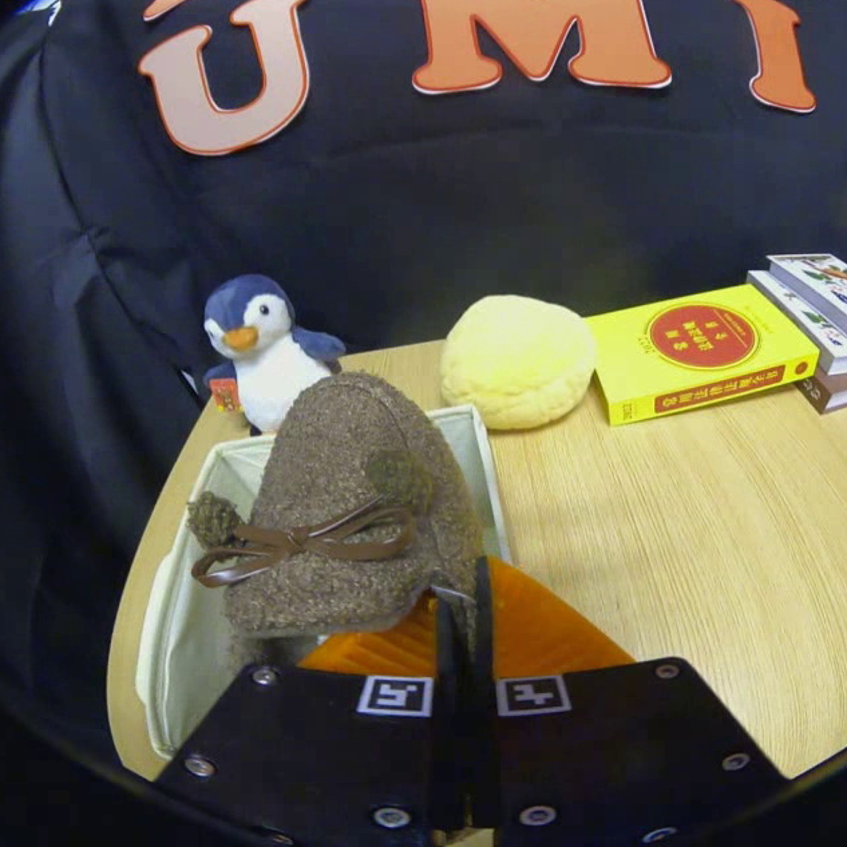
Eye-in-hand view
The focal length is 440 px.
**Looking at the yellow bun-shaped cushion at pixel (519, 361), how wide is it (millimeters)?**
153 millimeters

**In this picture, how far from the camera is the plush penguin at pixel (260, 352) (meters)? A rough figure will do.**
0.44 meters

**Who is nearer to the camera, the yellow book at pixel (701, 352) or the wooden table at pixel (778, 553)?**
the wooden table

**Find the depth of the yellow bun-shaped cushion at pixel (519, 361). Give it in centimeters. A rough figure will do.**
41 centimeters

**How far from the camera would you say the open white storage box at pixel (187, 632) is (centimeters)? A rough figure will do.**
17 centimeters

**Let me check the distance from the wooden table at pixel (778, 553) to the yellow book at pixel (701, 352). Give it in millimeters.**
261 millimeters

